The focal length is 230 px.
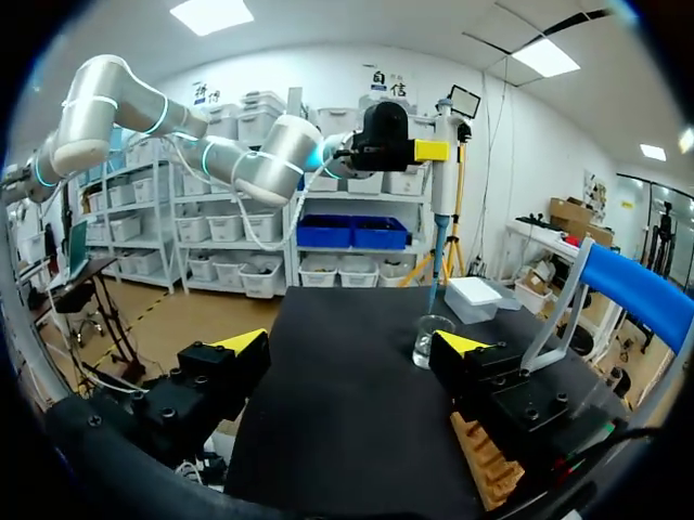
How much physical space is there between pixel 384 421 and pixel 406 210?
218.3 centimetres

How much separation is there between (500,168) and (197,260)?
3419mm

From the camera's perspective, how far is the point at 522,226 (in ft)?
6.046

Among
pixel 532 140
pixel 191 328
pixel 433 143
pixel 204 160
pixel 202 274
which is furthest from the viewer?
pixel 532 140

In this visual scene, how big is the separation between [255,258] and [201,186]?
2.784 ft

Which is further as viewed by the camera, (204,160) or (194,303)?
(194,303)

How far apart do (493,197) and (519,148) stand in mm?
815

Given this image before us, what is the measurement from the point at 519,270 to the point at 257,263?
3033mm

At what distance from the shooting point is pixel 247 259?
2.017 metres

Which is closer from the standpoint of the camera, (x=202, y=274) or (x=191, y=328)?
(x=191, y=328)

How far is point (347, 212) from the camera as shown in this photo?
7.464 feet

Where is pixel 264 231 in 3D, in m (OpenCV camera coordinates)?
(-0.710, -0.178, 1.756)

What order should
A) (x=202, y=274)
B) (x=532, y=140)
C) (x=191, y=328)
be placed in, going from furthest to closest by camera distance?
(x=532, y=140)
(x=202, y=274)
(x=191, y=328)

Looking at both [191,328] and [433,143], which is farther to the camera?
[191,328]

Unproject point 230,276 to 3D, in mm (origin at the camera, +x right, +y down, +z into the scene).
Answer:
(-1067, 207, 1809)

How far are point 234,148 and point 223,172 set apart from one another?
5.4 centimetres

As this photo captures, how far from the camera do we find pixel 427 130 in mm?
1528

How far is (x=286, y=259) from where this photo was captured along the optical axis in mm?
1816

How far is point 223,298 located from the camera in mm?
1865

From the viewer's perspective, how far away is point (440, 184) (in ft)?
0.815

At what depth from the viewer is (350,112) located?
1452 millimetres

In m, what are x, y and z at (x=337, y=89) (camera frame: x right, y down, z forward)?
(-0.139, -1.629, 1.849)

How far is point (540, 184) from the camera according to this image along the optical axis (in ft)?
7.270
